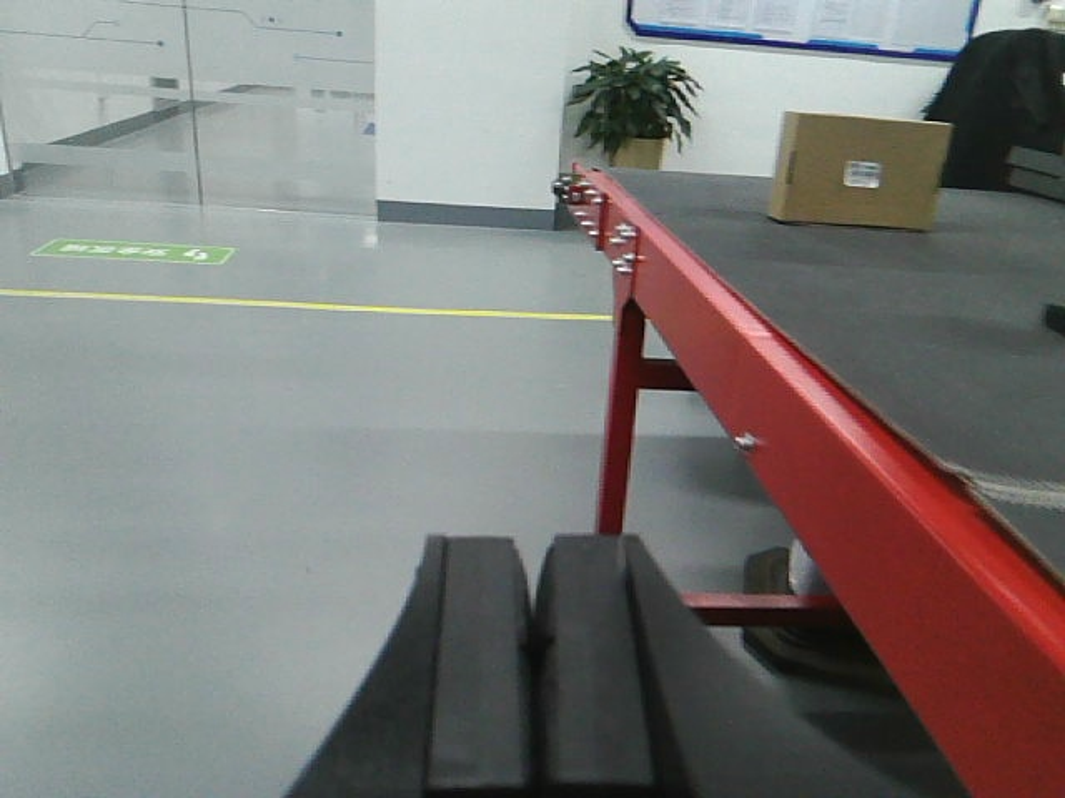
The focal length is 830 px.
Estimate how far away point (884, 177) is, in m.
1.21
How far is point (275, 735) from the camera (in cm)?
125.1
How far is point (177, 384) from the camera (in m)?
2.32
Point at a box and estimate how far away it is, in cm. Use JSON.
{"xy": [849, 170], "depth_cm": 120.2}
